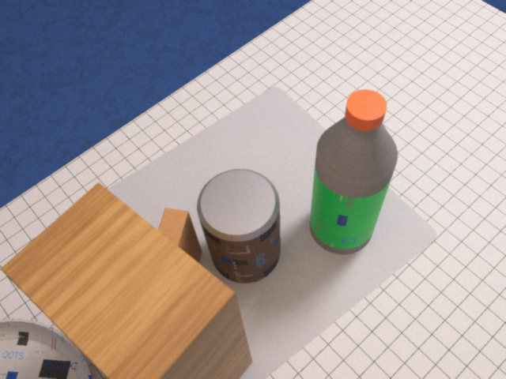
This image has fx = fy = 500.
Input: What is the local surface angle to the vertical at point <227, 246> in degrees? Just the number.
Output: 0
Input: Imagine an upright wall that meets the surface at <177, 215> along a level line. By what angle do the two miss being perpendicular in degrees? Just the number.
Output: 0
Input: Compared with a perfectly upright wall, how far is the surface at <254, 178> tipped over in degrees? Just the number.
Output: 88
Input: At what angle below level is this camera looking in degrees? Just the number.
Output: 59
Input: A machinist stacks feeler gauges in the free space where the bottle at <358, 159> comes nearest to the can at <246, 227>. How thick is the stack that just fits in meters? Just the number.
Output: 0.036
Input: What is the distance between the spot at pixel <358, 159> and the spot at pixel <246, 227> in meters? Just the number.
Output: 0.111
